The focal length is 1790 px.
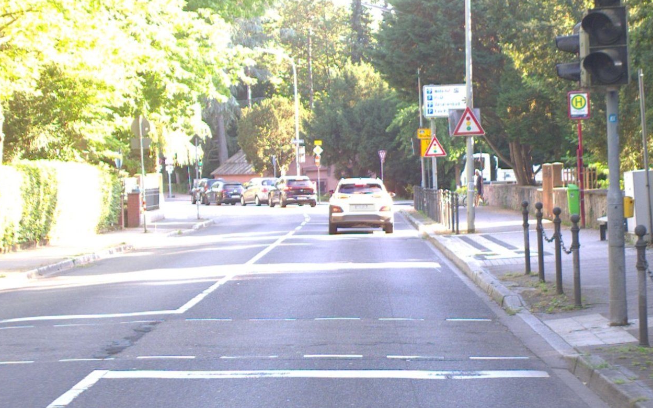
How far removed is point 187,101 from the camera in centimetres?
7380

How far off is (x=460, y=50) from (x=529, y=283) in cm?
4856

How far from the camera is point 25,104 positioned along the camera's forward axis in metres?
53.6

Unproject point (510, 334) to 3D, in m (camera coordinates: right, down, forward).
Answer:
(1.85, 1.31, 18.06)

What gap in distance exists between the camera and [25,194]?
39.4 m

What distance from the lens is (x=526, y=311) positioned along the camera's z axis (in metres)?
20.3

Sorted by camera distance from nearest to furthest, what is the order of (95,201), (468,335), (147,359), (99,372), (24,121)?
1. (99,372)
2. (147,359)
3. (468,335)
4. (95,201)
5. (24,121)

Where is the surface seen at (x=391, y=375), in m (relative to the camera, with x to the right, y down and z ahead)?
(0.51, 1.35, 14.15)

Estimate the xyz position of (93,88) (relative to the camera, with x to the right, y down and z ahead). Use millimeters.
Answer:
(-7181, -3535, 55424)

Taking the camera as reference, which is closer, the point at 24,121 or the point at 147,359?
the point at 147,359

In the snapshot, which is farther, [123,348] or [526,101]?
[526,101]

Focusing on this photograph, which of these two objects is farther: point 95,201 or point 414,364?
point 95,201

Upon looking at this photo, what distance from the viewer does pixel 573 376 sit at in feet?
47.0

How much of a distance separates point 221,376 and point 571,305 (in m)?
7.18

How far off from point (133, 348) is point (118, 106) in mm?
39727

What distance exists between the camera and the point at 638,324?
1709 cm

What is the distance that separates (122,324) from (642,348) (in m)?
6.34

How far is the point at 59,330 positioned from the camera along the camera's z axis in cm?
1919

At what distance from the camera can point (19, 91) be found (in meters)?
45.2

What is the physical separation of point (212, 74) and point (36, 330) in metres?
46.1

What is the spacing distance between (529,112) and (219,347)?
2045 inches

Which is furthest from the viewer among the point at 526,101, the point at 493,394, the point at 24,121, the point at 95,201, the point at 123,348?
the point at 526,101

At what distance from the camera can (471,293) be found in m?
24.4
